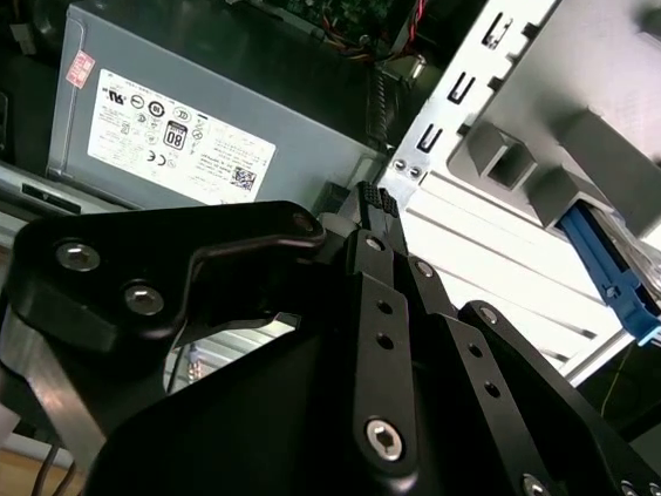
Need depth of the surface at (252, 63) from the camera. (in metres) 0.215 metres
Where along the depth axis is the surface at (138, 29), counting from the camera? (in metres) 0.187 metres
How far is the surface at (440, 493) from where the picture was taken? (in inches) 2.7 inches
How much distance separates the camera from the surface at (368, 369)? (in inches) 2.9 inches
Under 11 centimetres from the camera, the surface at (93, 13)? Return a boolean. false
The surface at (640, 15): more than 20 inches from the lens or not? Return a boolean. false
